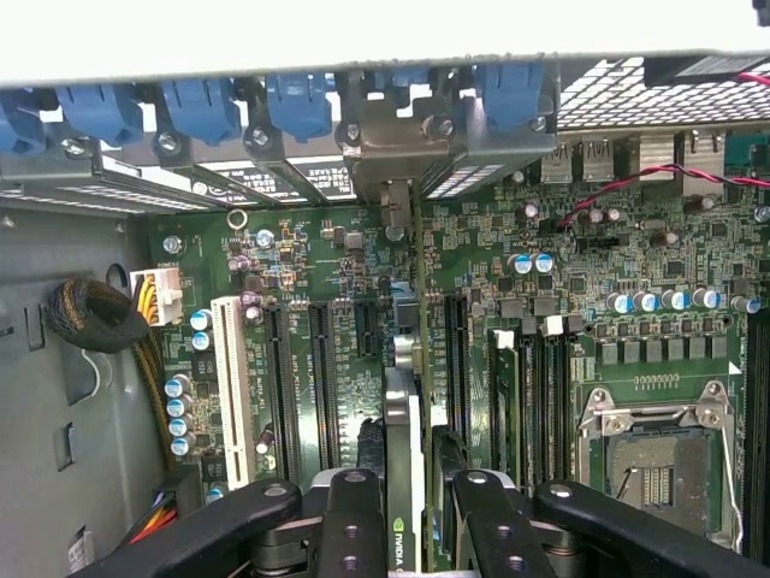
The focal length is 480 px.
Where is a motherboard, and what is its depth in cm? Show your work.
Position in the image: (584, 354)
Endpoints: (184, 310), (748, 363)
Apparent span = √((748 − 184)² + (363 − 310)²) = 566 px
Actual span ≈ 26.7 cm
Depth = focal length × actual span / apparent span = 480 × 26.7 / 566 = 22.6 cm
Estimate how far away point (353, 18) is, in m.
0.063
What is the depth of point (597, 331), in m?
0.221
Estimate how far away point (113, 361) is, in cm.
18.9
